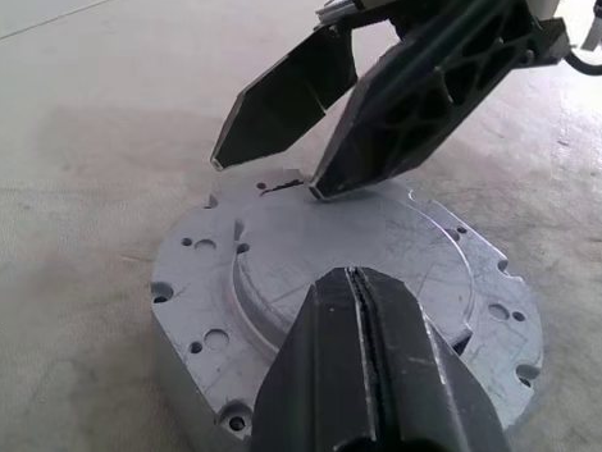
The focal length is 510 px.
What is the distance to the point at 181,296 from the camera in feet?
0.364

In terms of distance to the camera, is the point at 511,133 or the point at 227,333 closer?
the point at 227,333

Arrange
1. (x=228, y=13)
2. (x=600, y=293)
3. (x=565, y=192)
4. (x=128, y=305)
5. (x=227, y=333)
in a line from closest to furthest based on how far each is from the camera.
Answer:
(x=227, y=333) → (x=128, y=305) → (x=600, y=293) → (x=565, y=192) → (x=228, y=13)

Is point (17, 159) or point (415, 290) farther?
point (17, 159)

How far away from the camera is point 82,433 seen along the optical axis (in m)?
0.107

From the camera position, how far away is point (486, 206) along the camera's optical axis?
0.727 feet

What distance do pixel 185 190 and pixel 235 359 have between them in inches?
3.85

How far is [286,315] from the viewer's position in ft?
0.341

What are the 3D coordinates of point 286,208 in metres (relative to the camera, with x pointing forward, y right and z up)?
(0.133, -0.004, 0.005)

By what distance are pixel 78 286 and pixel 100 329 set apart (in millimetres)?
18

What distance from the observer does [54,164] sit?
18.1 cm

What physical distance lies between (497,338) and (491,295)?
1.3 cm

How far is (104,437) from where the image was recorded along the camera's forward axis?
0.107 m

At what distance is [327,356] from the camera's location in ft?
0.212

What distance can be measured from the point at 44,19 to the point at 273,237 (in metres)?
0.240

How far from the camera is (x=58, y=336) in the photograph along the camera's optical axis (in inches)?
4.93

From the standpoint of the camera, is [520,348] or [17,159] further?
[17,159]

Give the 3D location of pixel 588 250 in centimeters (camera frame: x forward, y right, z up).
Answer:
(20.9, 12.1, -1.0)

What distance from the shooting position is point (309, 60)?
18.9 centimetres

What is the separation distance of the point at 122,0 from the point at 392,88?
10.74 inches

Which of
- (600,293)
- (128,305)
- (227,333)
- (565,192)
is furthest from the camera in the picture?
(565,192)

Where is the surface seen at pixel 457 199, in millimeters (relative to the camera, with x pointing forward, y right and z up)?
(220, 69, 12)
